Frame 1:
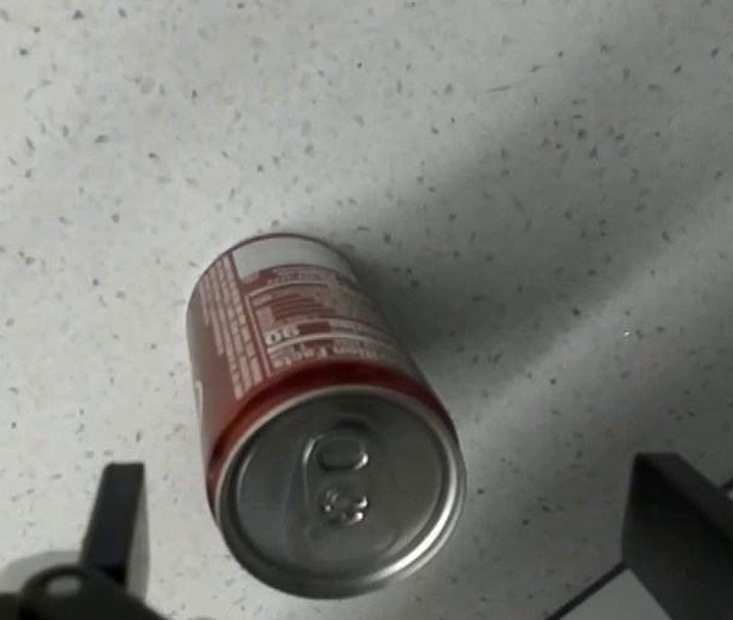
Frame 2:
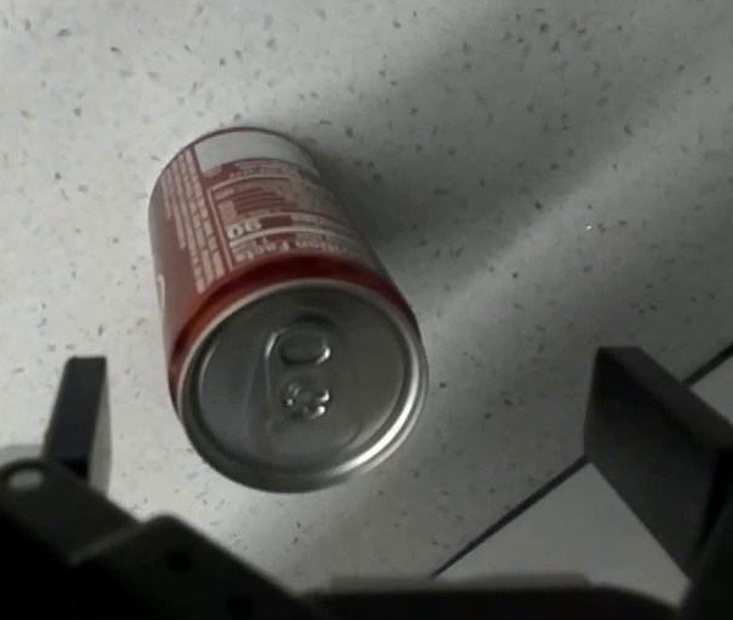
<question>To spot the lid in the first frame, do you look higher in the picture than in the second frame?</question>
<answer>No.</answer>
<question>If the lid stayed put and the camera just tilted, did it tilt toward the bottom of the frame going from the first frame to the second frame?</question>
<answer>Yes.</answer>
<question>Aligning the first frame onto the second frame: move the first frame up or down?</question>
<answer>Up.</answer>
